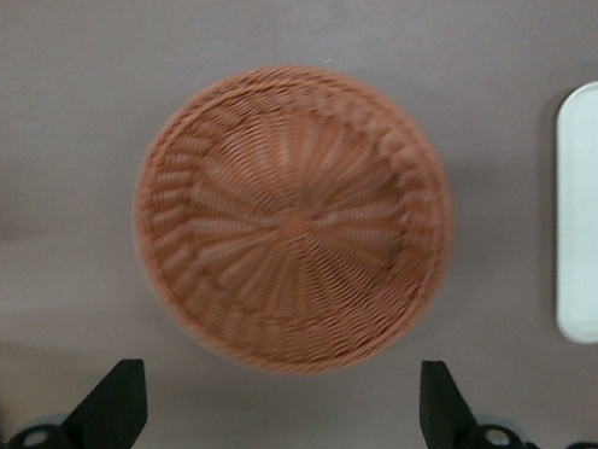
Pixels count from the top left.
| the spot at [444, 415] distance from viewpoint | 11.5 cm |
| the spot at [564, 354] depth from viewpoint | 49.8 cm |
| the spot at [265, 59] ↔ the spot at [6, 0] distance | 25.5 cm |
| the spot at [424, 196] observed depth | 41.5 cm |
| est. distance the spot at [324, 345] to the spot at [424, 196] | 18.4 cm |
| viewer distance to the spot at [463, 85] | 43.6 cm |
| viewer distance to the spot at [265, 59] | 44.8 cm |
